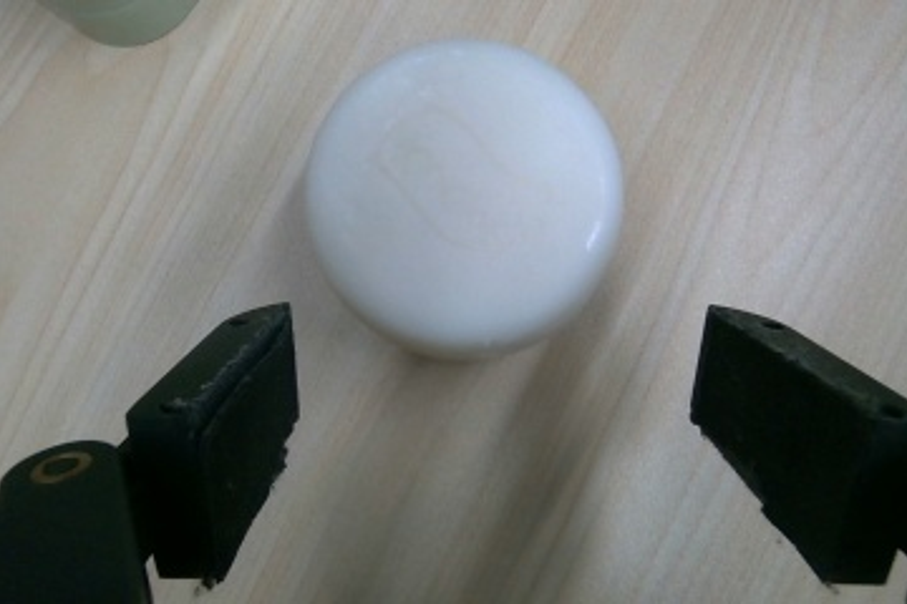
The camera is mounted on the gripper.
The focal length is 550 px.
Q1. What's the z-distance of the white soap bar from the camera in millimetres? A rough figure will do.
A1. about 104 mm

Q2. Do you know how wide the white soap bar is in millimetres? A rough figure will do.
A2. about 62 mm

